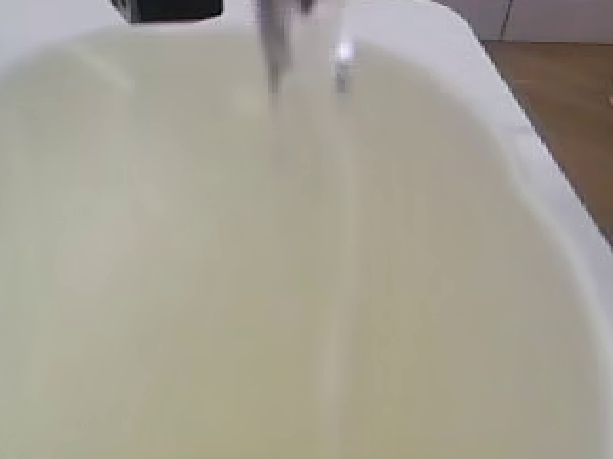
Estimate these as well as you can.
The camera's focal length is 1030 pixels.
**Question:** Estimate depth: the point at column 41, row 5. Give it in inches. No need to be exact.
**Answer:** 18 in

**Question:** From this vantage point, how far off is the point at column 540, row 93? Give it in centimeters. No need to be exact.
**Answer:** 194 cm

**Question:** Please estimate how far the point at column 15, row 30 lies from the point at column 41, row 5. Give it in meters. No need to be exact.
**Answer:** 0.03 m

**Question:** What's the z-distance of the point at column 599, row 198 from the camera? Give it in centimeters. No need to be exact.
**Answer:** 165 cm

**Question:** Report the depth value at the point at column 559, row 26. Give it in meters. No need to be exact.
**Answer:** 2.08 m

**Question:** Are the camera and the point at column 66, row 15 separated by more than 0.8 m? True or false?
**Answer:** False

